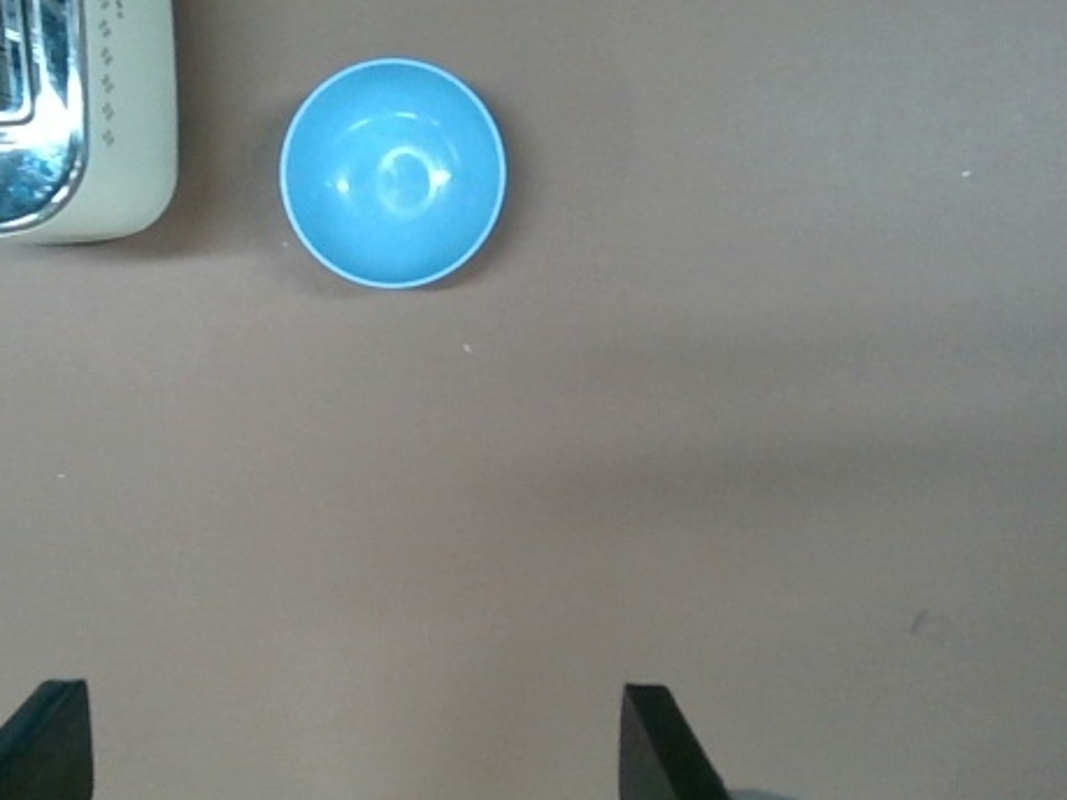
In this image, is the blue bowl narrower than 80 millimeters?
no
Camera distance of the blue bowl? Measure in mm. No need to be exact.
585
